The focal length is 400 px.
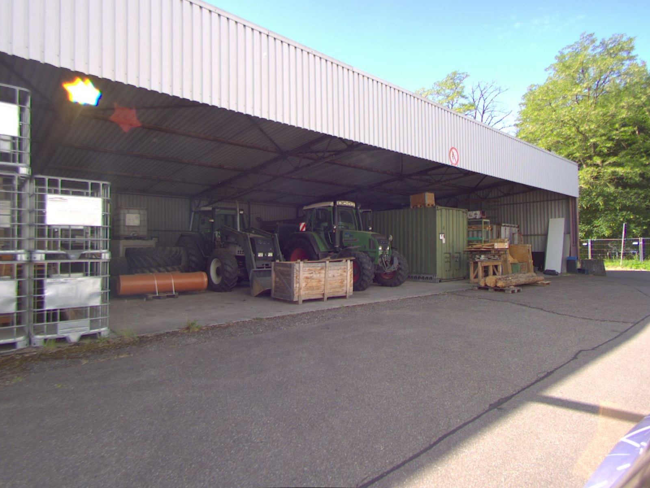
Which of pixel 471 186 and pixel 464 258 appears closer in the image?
pixel 464 258

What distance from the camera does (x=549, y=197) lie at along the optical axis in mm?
22884

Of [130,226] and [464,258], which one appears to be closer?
[130,226]

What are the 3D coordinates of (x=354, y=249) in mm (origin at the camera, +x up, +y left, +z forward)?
(-170, -937, 12950)

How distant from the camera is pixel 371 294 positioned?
11425 mm

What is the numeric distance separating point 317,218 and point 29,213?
9400 mm

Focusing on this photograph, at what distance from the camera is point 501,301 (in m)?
10.4

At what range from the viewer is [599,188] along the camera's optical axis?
3036 cm

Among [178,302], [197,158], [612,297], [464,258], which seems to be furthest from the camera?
[464,258]

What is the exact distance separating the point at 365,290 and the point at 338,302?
288 cm

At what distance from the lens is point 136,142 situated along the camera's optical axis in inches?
538

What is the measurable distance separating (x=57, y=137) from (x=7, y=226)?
8113 millimetres

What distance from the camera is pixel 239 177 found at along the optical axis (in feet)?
63.2

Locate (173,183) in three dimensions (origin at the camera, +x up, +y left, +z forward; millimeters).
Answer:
(2850, 7413, 19396)

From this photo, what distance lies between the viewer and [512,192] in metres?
24.3

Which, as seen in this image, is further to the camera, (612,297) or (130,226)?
(130,226)

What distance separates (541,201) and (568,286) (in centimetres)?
1065

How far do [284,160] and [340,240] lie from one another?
5.04 meters

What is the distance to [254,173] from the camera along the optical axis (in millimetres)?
18930

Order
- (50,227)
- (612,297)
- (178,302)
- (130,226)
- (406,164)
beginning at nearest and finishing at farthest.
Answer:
(50,227), (178,302), (612,297), (130,226), (406,164)

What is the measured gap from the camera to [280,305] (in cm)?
928

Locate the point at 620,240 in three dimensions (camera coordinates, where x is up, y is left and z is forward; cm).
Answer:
(21, -2197, 3090)

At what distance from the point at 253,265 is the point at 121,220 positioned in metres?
6.07
